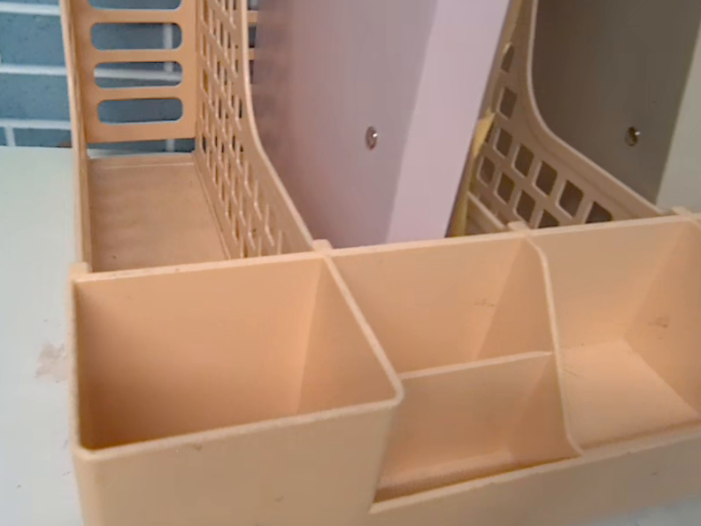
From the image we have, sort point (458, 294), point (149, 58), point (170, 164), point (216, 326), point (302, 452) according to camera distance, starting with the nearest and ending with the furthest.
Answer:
point (302, 452), point (216, 326), point (458, 294), point (149, 58), point (170, 164)

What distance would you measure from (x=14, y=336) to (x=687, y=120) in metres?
0.32

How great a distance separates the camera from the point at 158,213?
0.39 m

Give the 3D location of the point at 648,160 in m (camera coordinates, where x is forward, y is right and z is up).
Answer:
(0.283, 0.127, 0.042)

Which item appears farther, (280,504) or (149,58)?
(149,58)

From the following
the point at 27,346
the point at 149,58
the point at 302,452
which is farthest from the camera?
the point at 149,58

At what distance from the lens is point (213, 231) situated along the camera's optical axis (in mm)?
378

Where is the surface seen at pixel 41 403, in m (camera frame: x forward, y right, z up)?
(0.252, -0.141, -0.060)

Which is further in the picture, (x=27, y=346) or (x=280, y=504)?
(x=27, y=346)

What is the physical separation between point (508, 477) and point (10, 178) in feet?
1.22

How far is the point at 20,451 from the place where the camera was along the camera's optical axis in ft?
0.76

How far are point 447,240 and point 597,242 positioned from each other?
0.244ft

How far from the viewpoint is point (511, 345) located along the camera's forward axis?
0.24 meters

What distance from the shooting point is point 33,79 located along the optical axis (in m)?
0.43

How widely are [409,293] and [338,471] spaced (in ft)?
0.25

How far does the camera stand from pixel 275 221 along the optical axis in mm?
240

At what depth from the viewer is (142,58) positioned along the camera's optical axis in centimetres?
39.7

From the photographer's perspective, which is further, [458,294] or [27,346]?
[27,346]

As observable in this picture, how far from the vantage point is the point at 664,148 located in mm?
273

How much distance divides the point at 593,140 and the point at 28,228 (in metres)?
0.33

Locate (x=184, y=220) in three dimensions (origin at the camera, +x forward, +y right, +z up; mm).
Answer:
(382, -111, 25)

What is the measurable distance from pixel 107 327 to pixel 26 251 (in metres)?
0.20

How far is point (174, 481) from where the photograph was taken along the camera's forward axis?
5.55 inches
